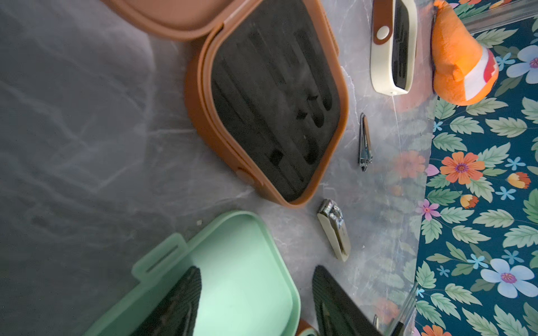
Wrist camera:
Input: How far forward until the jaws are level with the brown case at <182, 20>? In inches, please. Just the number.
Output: 0.9
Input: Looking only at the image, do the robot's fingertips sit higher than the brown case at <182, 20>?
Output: no
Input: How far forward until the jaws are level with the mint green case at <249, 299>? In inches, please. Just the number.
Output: 0.5
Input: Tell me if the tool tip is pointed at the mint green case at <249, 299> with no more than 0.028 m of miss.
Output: no
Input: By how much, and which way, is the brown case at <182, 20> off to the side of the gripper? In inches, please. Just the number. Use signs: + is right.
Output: -1.1
